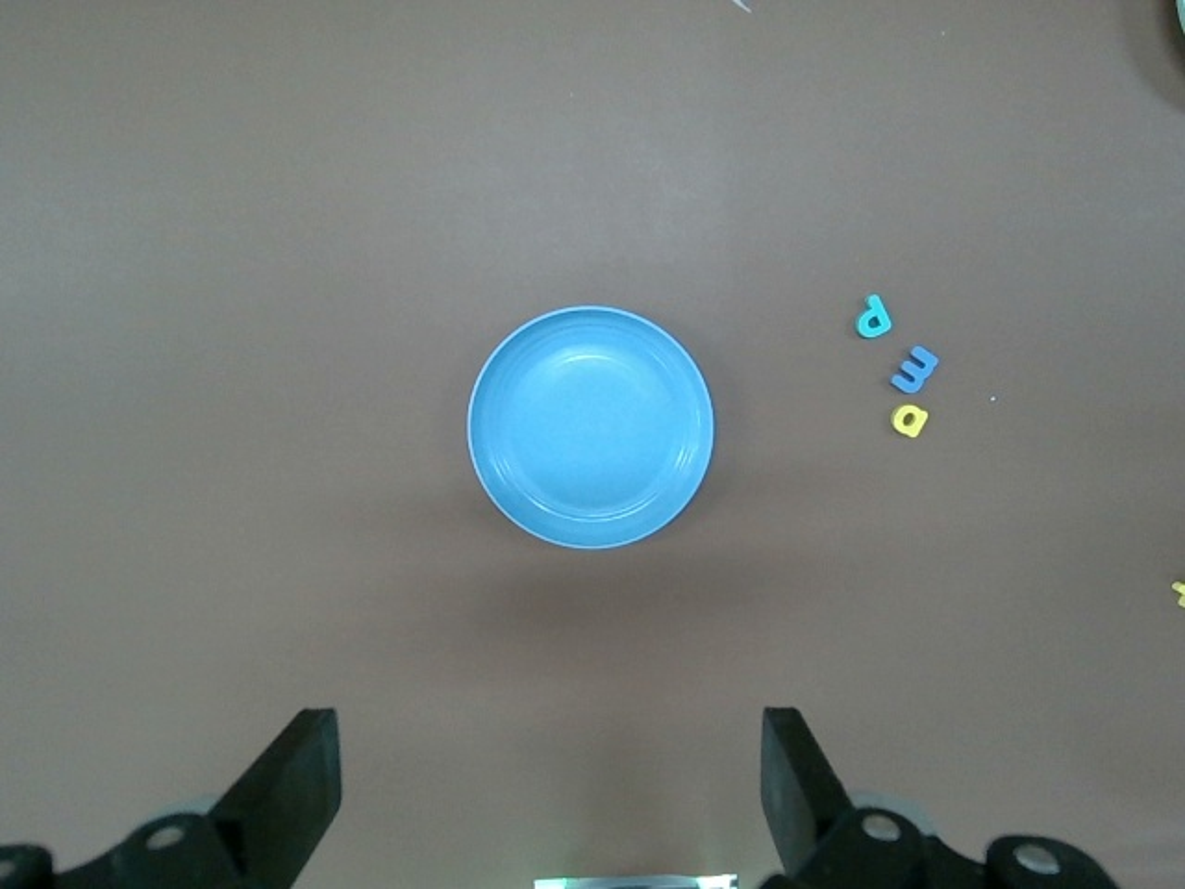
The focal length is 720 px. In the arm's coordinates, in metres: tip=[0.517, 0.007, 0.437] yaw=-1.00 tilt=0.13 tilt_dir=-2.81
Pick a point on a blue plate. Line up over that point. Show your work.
Blue plate: pixel (589, 406)
Going straight down, the gripper lands at: (601, 413)
Gap right in the picture ≈ -0.009 m
Gap up in the picture ≈ 0.006 m
Picture right, in the arm's axes = (cos(yaw), sin(yaw)) = (cos(-1.00), sin(-1.00)) = (0.540, -0.841)
Picture up, in the arm's axes = (-sin(yaw), cos(yaw)) = (0.841, 0.540)
Move = gap right × picture right + gap up × picture up = -0.009 × (0.540, -0.841) + 0.006 × (0.841, 0.540) = (0.000, 0.011) m
New position = tip + move = (0.517, 0.007) + (0.000, 0.011) = (0.517, 0.018) m
Length of the move = √(0.000² + 0.011²) = 0.011 m
Lined up before the move (within 0.02 m)? 0.011 < 0.02, so yes
